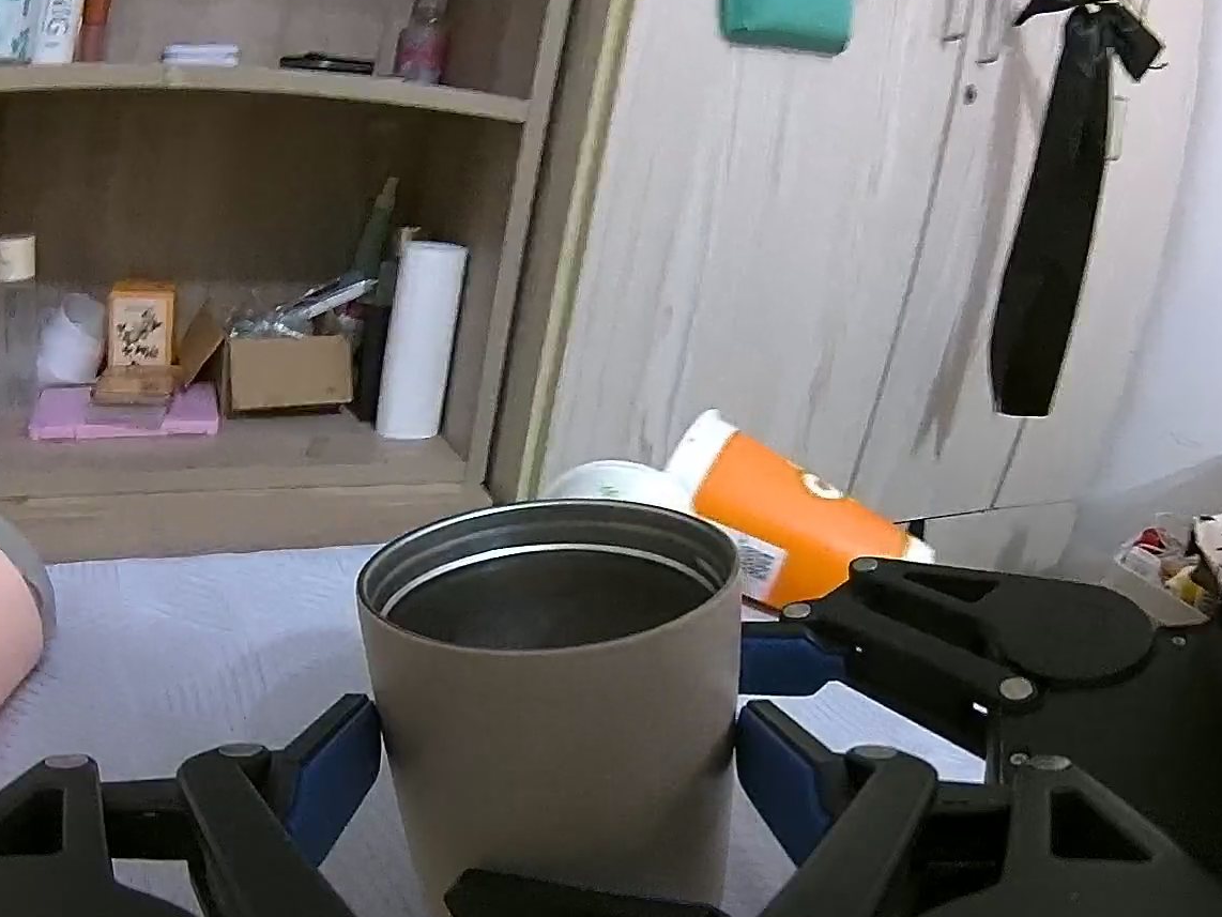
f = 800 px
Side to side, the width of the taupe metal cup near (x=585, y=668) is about 6.0 centimeters.
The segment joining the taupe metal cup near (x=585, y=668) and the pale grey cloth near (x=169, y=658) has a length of 21.5 centimeters.
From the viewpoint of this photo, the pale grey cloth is 27.0 centimeters away.
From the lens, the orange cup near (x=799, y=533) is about 36.6 centimeters away.
